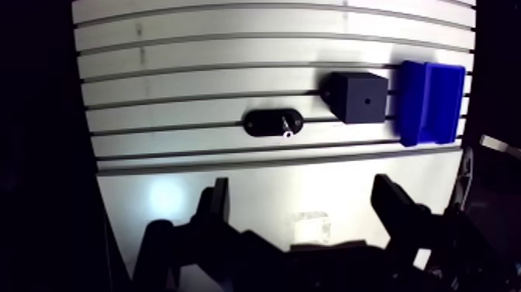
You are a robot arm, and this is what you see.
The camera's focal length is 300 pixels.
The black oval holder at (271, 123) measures 1.8 inches across.
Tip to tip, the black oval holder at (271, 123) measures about 4.2 inches.
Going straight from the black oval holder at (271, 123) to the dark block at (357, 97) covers 5.9 inches.
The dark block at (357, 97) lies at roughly 17.2 inches from the camera.
